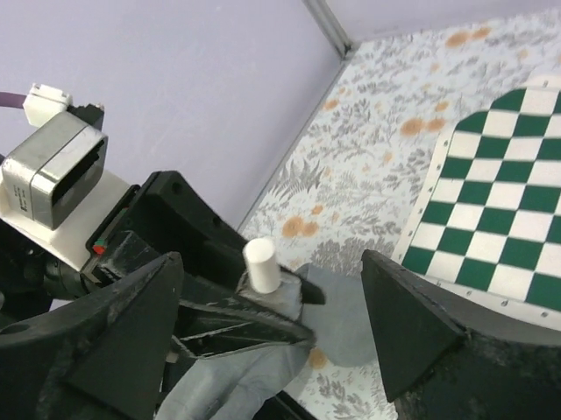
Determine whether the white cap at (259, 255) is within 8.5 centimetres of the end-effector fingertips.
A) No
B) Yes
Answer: B)
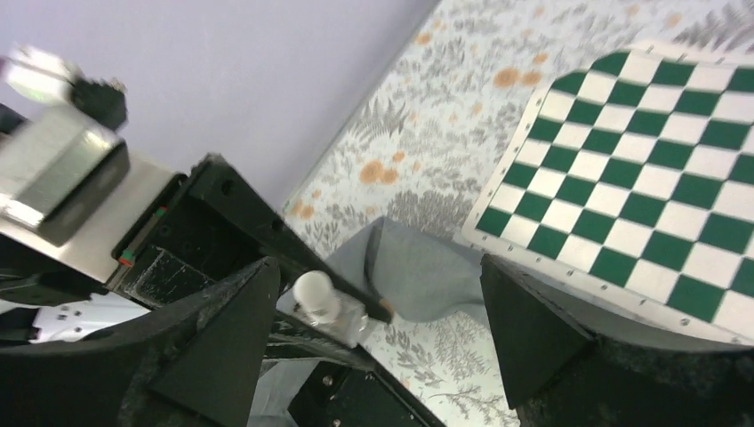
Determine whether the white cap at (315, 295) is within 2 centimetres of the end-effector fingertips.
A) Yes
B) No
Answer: B)
